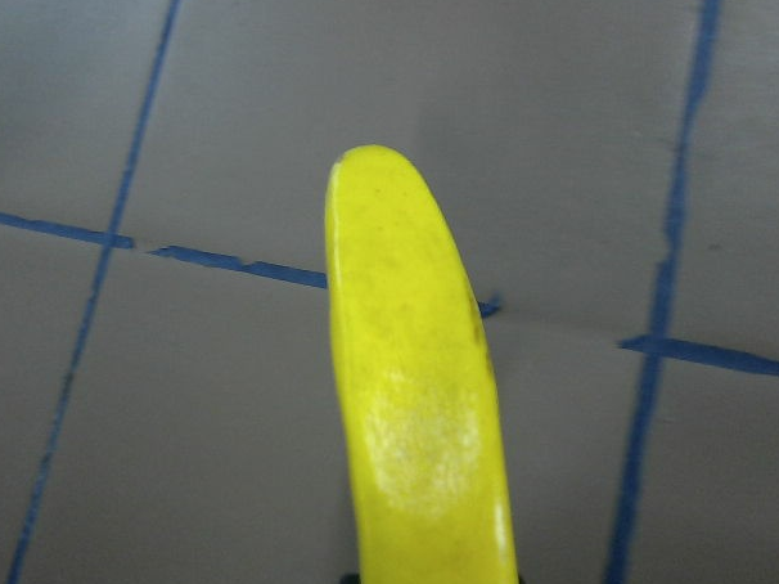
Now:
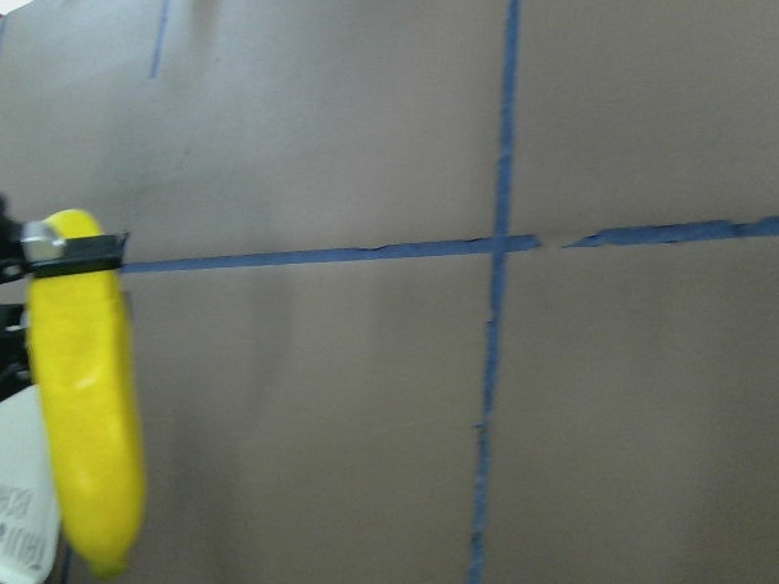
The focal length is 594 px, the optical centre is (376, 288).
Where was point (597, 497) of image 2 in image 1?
[117, 440]
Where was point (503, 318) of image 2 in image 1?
[97, 298]
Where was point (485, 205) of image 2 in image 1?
[109, 205]
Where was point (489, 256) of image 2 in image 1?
[100, 247]
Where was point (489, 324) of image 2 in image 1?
[88, 301]
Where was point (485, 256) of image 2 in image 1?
[98, 247]
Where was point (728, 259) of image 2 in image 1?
[232, 285]
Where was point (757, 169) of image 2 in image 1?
[265, 224]
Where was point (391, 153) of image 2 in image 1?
[60, 143]
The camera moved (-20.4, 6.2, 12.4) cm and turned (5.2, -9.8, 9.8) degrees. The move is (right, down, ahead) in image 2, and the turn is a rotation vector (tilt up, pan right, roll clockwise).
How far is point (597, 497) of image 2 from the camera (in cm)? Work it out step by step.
In image 1: (117, 440)
Lens distortion: small
Corrected for the turn = (117, 440) rotated by (-5.2, 9.8, -9.8) degrees = (257, 522)
Parallax in x = 257 - 597 = -340 px
Pixels from centre = 257 - 376 = -119 px
Depth = (focal length * move right - pixels from centre * move ahead) / parallax = (594 * (-20.4) - (-119) * 12.4) / (-340) = (-12117.6 - (-1475.6)) / (-340) = -10642 / (-340) = 31.3 cm
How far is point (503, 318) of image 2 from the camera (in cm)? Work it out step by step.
In image 1: (97, 298)
Lens distortion: small
Corrected for the turn = (97, 298) rotated by (-5.2, 9.8, -9.8) degrees = (220, 386)
Parallax in x = 220 - 503 = -283 px
Pixels from centre = 220 - 376 = -156 px
Depth = (focal length * move right - pixels from centre * move ahead) / parallax = (594 * (-20.4) - (-156) * 12.4) / (-283) = (-12117.6 - (-1934.4)) / (-283) = -10183.2 / (-283) = 36.0 cm
